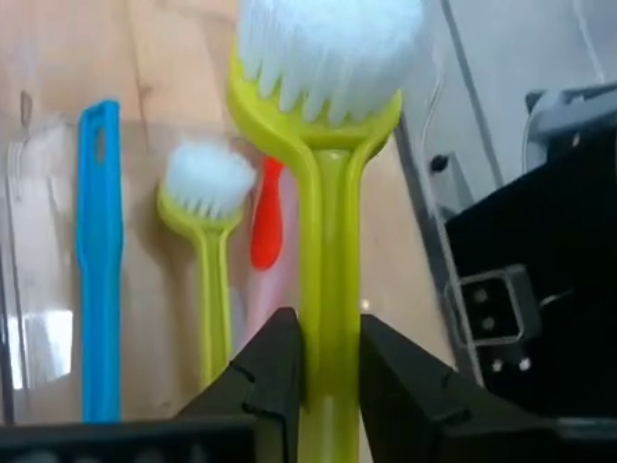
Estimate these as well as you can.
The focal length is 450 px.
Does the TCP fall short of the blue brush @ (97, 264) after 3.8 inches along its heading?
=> No
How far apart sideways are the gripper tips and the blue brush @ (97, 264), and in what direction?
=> Left 3.5 inches
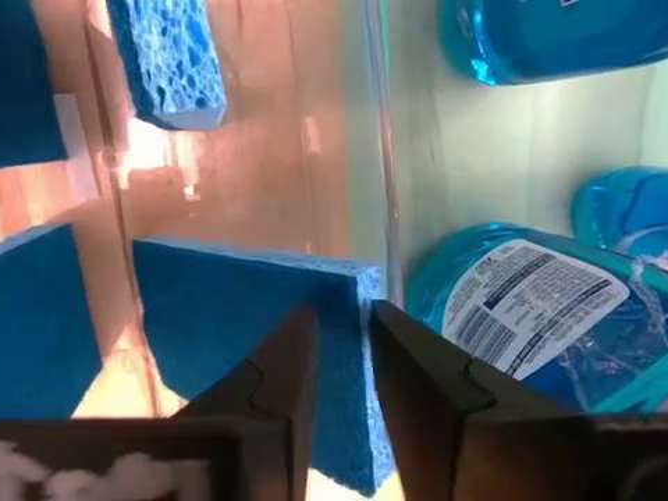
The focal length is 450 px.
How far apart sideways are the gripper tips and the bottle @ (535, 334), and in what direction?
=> Right 2.1 inches
